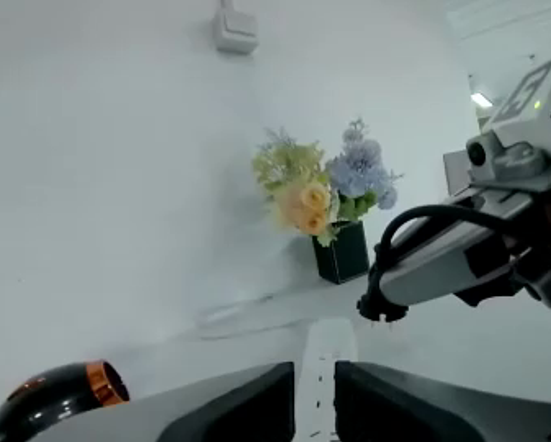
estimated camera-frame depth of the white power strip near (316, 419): 0.150 m
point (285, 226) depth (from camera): 0.445 m
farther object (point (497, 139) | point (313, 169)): point (313, 169)
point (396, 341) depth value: 0.265 m
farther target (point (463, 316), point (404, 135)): point (404, 135)
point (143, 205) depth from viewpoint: 0.431 m
